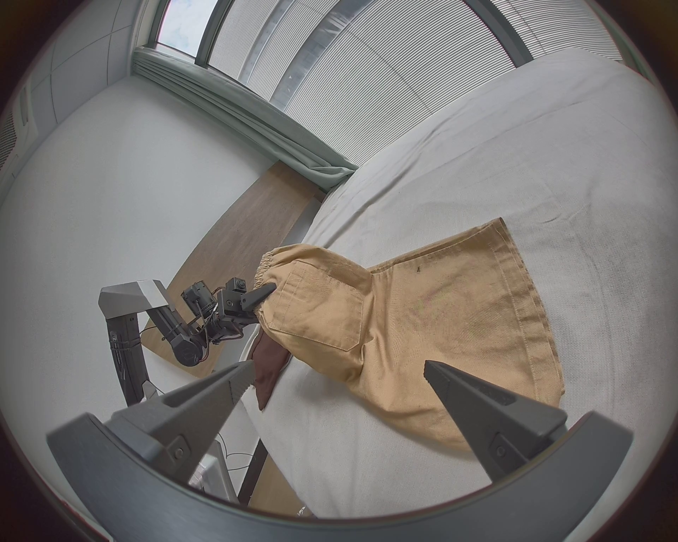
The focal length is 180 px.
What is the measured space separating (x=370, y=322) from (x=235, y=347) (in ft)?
2.770

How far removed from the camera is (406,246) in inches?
13.72

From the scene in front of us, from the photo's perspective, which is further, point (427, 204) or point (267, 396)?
point (267, 396)

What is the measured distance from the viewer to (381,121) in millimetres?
904

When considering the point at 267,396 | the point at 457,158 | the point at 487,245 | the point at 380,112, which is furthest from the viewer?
the point at 380,112

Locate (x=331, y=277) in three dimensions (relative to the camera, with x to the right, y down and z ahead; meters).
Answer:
(-0.012, 0.011, 0.318)

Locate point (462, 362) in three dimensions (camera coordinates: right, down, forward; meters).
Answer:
(0.137, 0.100, 0.165)

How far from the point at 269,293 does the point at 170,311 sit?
229mm

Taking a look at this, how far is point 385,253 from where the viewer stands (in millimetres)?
391

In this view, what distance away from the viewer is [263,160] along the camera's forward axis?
119.7 centimetres

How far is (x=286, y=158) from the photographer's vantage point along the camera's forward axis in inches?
45.33

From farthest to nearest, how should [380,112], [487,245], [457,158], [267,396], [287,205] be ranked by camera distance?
1. [287,205]
2. [380,112]
3. [267,396]
4. [457,158]
5. [487,245]

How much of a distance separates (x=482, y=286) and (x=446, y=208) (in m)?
0.193

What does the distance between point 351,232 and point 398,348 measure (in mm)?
439

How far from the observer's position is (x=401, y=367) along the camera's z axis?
211 millimetres

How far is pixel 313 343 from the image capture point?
0.238 m

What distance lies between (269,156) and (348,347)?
1.467 meters

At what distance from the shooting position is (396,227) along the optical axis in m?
0.414

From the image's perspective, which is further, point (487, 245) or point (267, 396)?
point (267, 396)

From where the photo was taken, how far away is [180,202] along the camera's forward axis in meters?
0.820

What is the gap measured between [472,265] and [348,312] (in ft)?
0.630

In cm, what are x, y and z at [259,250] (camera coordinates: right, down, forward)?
(-45.7, -12.4, 100.8)

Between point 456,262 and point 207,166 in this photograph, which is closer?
point 456,262
